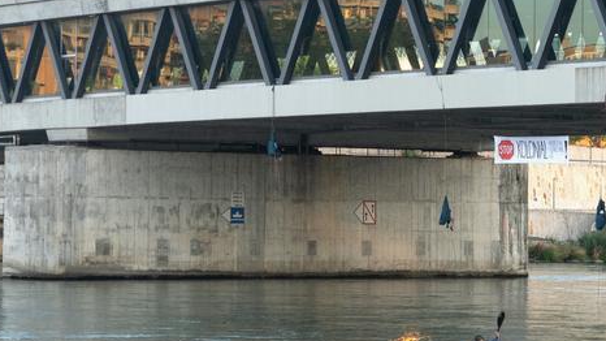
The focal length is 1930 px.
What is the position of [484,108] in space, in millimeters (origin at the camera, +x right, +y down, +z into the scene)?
(6131, -2088, 65034)

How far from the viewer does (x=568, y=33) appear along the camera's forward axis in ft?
206

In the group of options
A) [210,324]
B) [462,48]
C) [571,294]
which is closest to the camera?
[210,324]

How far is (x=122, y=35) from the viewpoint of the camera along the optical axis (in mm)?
78878

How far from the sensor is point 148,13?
255ft

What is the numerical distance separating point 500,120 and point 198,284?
48.4 feet

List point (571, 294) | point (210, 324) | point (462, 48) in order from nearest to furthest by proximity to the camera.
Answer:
1. point (210, 324)
2. point (462, 48)
3. point (571, 294)

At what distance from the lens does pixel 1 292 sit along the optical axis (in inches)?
2859

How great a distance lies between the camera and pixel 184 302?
66261 millimetres

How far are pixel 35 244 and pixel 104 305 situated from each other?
16.7 meters

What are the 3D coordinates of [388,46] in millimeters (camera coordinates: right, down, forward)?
(3053, -4451, 68998)

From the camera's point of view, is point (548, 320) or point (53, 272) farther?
point (53, 272)

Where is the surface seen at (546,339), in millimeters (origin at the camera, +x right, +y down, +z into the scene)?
(6594, 4554, 52008)

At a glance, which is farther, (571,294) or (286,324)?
(571,294)

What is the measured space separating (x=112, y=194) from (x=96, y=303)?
1587 centimetres

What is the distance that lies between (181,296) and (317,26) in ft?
36.9

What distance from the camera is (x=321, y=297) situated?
233 feet

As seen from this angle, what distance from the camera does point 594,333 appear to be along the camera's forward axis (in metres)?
54.2

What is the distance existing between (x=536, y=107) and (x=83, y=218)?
23.0 meters

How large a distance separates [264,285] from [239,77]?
9368 mm

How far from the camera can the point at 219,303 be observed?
66.0 metres

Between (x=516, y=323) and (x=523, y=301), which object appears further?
(x=523, y=301)

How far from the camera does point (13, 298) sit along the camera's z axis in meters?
67.5
